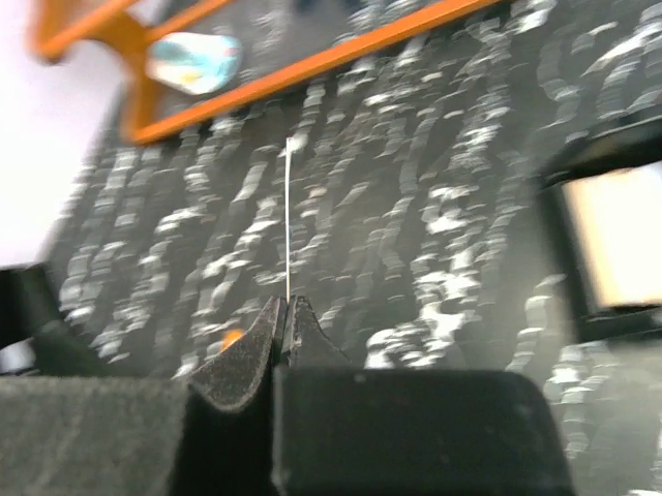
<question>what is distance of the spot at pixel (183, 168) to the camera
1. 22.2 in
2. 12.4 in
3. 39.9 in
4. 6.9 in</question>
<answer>1.</answer>
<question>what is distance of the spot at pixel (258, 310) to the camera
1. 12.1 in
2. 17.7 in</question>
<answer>2.</answer>
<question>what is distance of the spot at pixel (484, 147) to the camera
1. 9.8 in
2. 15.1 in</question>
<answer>2.</answer>
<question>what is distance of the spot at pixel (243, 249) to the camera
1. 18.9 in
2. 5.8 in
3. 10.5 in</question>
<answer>1.</answer>
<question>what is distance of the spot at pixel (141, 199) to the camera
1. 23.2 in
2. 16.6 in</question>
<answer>1.</answer>
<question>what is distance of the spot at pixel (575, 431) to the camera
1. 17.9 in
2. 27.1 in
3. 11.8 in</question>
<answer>3.</answer>
